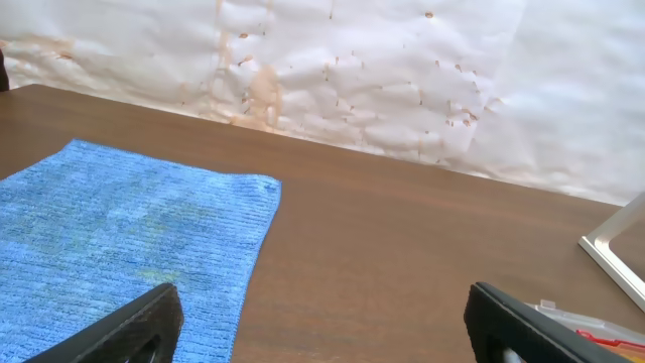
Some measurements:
Horizontally speaking, is the blue cloth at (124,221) right of the tool tip?
[A] No [B] Yes
A
How far does the TCP still need to travel forward to reach the level of the blue cloth?
[A] 44.7 centimeters [B] 20.7 centimeters [C] 9.6 centimeters [D] 4.4 centimeters
B
